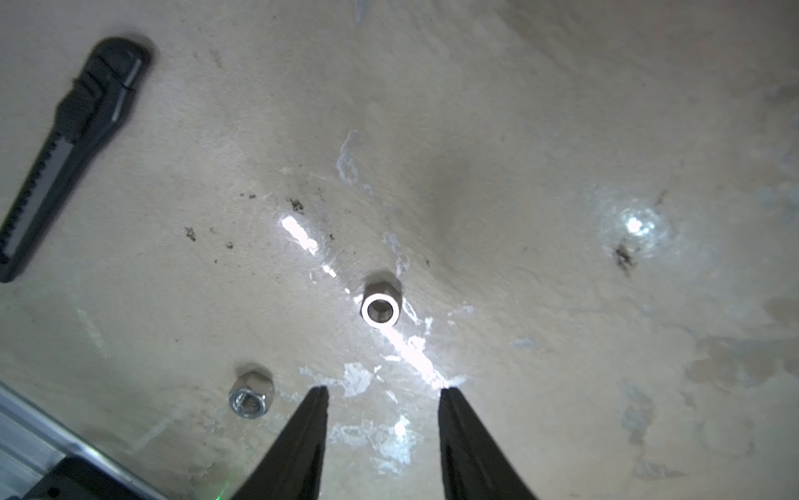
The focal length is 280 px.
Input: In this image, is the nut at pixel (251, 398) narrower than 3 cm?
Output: yes
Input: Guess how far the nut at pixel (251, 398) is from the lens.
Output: around 5.4 in
